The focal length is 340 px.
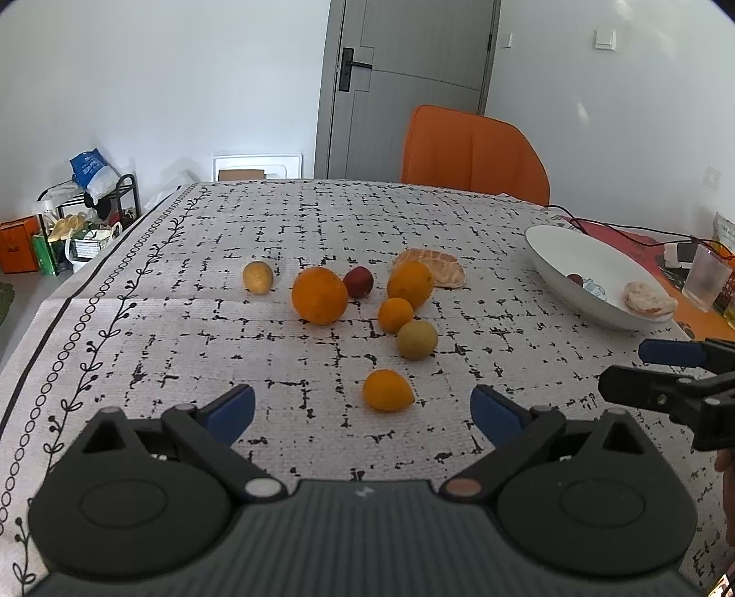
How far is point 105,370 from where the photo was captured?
0.581 feet

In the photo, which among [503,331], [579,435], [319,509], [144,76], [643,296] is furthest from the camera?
[144,76]

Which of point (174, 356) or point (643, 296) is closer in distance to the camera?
point (174, 356)

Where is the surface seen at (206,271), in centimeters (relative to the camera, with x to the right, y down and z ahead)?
(-13.9, -3.1, 27.9)

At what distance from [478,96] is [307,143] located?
0.98 metres

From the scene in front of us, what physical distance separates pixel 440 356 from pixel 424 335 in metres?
0.02

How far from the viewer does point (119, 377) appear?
174 mm

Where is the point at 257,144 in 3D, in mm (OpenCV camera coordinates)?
(-547, -826, 1545)

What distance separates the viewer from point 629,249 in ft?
1.81

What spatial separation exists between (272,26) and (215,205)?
1.45 meters

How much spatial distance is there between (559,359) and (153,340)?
1.009ft

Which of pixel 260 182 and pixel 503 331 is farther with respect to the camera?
pixel 260 182

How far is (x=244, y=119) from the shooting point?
57.23 inches

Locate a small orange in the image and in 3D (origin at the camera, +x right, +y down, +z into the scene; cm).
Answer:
(387, 391), at (1.3, 4.6, 18.2)

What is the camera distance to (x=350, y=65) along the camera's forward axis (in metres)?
1.37

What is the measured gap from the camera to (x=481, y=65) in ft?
4.72

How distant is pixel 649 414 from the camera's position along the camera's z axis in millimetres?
191

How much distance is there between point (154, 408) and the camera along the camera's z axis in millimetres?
161

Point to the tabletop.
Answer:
(138, 322)
